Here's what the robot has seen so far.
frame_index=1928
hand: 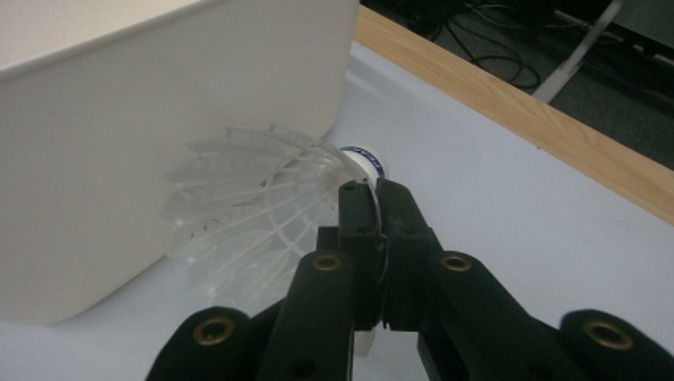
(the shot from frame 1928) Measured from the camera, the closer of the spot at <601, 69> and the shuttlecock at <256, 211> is the shuttlecock at <256, 211>.
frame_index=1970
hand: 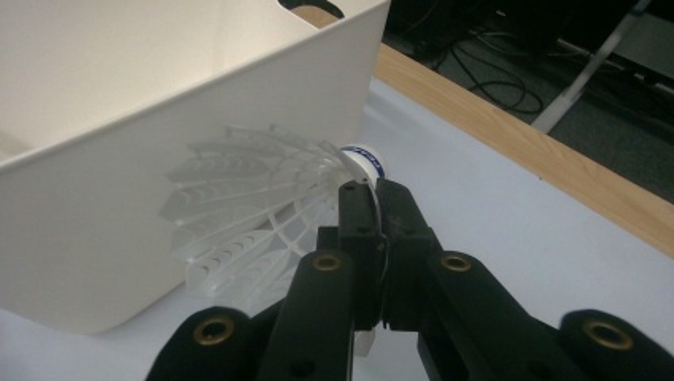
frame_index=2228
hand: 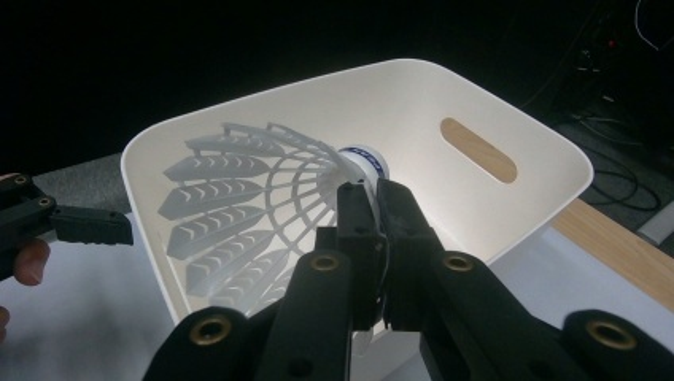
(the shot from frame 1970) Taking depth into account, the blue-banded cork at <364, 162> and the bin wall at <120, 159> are 9.5cm apart.
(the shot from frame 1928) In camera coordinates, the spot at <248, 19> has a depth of 13.5cm.
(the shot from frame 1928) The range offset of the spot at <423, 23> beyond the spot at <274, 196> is 131.5cm.
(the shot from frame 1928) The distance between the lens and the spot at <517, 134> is 34.3cm.
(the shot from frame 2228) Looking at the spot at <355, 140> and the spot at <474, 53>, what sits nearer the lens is the spot at <355, 140>.
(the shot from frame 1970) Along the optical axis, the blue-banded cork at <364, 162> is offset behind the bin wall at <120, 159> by 3.3cm.
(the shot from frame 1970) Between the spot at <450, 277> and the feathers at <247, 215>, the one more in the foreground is the spot at <450, 277>.
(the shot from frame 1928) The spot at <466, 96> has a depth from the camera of 36.7cm.
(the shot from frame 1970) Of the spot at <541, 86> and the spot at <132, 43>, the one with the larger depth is the spot at <541, 86>.
